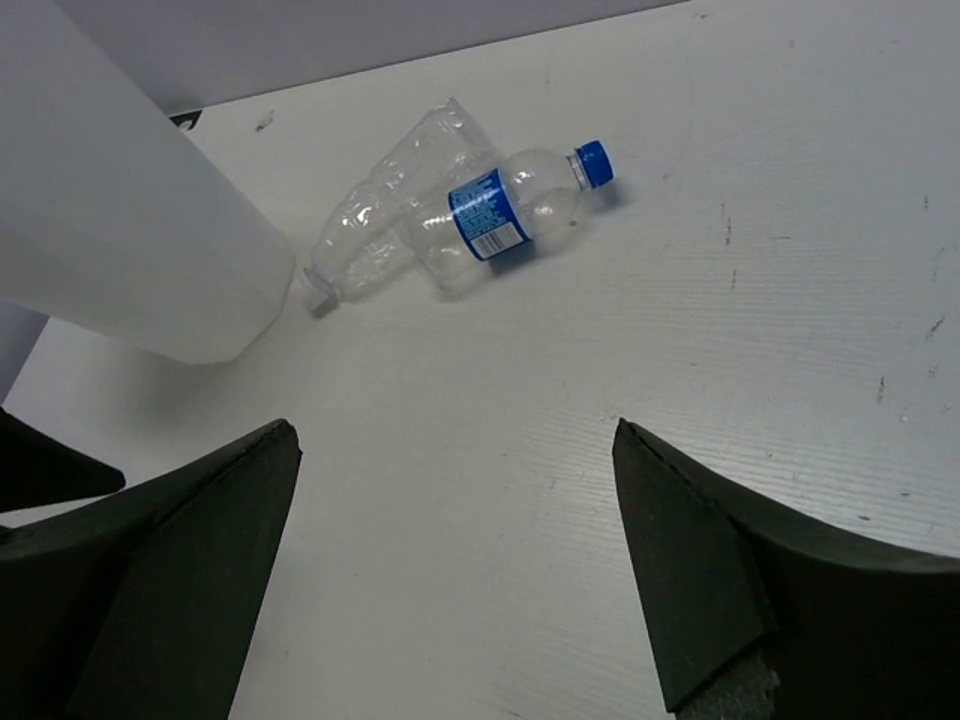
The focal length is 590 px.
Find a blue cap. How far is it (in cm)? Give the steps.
Position in the image: (594, 161)
Edges: (587, 143), (604, 183)
Span in the image = sqrt((604 - 587)**2 + (183 - 143)**2) = 43 px
Real span ~ 3.0 cm
Depth = focal length * real span / span in the image = 590 * 3.0 / 43 = 41.2 cm
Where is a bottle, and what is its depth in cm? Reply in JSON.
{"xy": [518, 203], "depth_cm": 41.4}
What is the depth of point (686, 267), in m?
0.384
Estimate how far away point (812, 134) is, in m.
0.381
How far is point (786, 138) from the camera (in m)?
0.389
